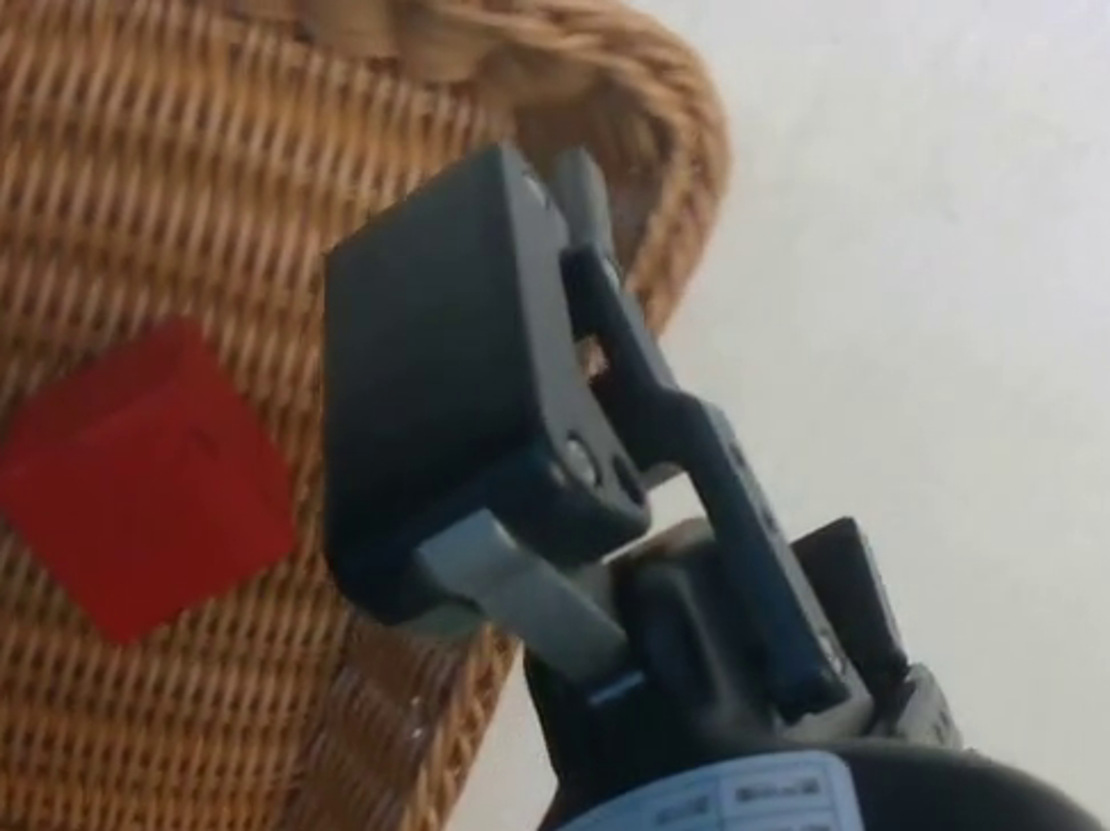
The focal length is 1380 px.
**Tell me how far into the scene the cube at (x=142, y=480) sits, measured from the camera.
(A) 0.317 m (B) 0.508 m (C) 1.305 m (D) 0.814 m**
(A)

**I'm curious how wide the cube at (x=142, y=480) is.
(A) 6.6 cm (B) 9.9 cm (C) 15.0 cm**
(A)

